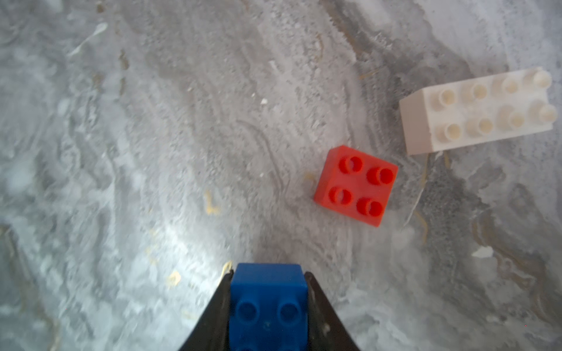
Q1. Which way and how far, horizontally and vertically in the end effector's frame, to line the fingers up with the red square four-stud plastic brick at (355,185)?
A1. The alignment correction needed for the red square four-stud plastic brick at (355,185) in the end effector's frame is 4.3 cm to the right and 3.8 cm up.

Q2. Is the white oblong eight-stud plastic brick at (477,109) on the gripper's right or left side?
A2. From what I can see, right.

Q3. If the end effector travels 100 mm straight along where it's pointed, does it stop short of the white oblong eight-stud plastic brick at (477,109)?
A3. no

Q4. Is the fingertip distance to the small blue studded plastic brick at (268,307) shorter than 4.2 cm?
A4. yes

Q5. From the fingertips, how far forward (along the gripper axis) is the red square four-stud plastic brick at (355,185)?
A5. Around 2.5 cm to go.

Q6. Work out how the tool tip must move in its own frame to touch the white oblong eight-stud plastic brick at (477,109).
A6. It's 10.3 cm to the right, 7.1 cm up and 3.9 cm forward.

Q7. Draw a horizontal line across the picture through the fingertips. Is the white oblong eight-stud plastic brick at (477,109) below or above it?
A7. The white oblong eight-stud plastic brick at (477,109) appears above the fingertips in the picture.

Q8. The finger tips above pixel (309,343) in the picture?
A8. Yes.

